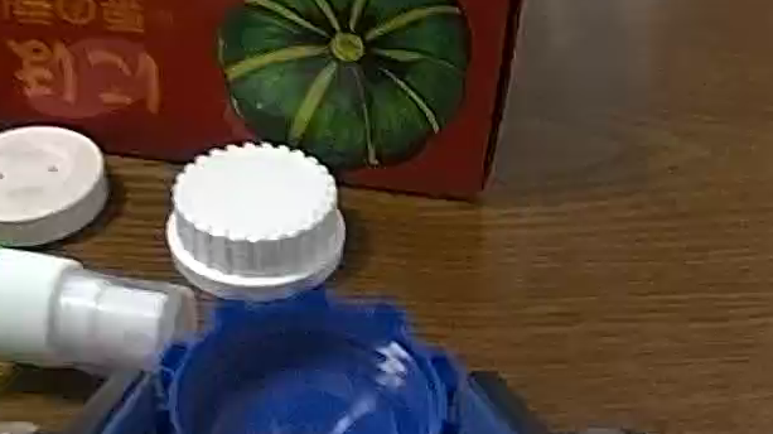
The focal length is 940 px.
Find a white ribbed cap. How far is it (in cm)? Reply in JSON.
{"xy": [259, 226], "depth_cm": 20.1}
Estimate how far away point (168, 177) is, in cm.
24.3
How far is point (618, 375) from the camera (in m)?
0.19
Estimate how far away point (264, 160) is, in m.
0.22
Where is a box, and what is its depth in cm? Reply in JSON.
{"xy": [175, 38], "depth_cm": 22.3}
